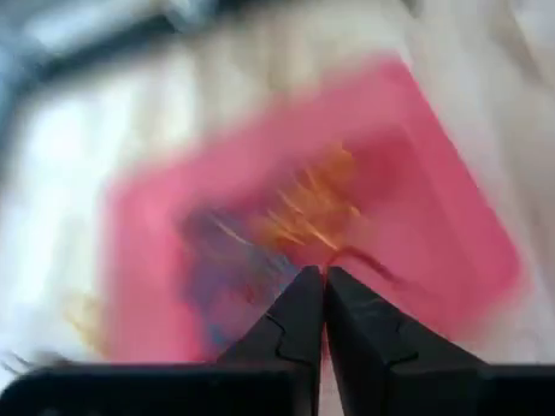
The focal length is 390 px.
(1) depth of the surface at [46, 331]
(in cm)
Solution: about 36.6 centimeters
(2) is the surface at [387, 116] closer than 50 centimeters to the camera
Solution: yes
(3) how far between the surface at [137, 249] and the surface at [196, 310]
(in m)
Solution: about 0.067 meters
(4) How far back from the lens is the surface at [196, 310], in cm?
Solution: about 30.8 centimeters
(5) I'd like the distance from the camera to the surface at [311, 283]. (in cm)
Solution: about 9.2 centimeters
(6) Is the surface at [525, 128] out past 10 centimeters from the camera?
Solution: yes
